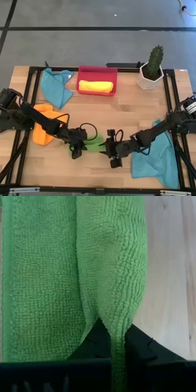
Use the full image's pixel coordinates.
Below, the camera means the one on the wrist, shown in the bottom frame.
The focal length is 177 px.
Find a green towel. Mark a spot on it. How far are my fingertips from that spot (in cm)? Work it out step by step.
Where the fingertips would meet: at (112, 326), depth: about 11.0 cm
Green towel: at (112, 324), depth: about 8.8 cm
Ahead = object depth - fingertip depth = 8.8 - 11.0 = -2.2 cm
Right of the fingertips: about -0.2 cm
Down from the fingertips: about -0.5 cm
Total distance = sqrt(ahead^2 + right^2 + down^2) = sqrt((-2.2)^2 + (-0.2)^2 + (-0.5)^2) = 2.3 cm
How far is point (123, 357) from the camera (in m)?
0.078
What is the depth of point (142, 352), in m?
0.063
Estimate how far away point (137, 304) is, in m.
0.095
